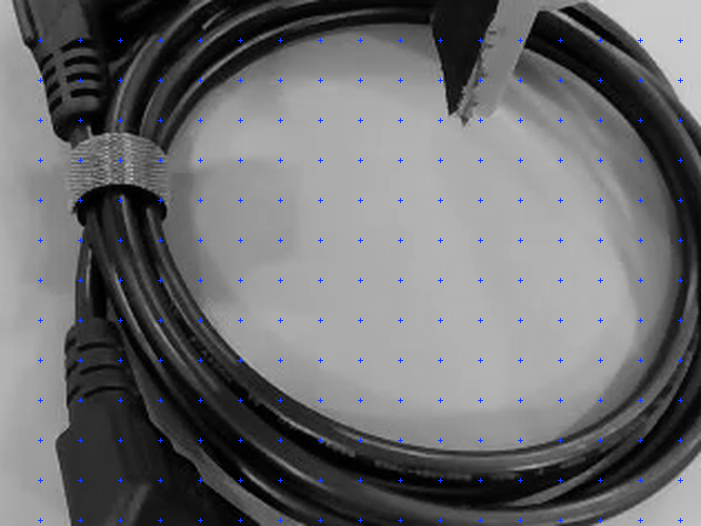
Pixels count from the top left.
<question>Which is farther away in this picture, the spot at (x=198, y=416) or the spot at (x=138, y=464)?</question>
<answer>The spot at (x=198, y=416), by depth.</answer>
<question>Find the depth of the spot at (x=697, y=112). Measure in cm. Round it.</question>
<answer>About 21 centimetres.</answer>
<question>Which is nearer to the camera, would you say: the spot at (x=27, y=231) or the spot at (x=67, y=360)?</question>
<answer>The spot at (x=67, y=360), by the look of it.</answer>
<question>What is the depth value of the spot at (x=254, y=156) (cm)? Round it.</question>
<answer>The depth is 18 centimetres.</answer>
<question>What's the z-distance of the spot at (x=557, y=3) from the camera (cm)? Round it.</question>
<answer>12 centimetres or so.</answer>
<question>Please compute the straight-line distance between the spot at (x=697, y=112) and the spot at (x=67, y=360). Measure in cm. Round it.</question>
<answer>They're about 18 centimetres apart.</answer>
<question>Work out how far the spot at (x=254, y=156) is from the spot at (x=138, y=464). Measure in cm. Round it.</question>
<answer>Just about 9 centimetres.</answer>
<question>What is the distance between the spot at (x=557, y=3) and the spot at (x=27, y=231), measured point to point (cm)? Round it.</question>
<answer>Around 12 centimetres.</answer>
